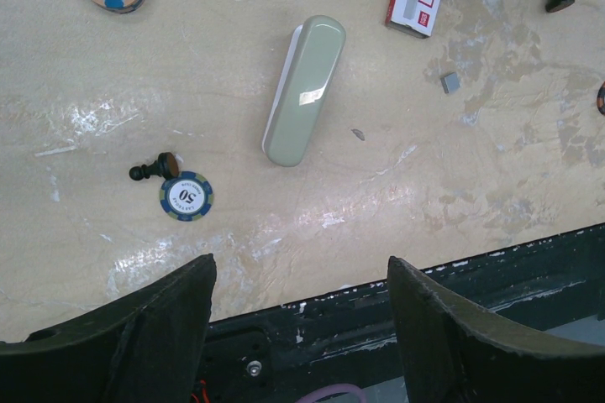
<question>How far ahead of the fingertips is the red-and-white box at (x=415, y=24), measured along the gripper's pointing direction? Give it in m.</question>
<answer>roughly 0.220 metres</answer>
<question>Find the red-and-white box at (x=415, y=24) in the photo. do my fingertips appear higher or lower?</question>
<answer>lower</answer>
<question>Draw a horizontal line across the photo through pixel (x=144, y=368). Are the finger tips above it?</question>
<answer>yes</answer>
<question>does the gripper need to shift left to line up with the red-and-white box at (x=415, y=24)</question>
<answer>no</answer>
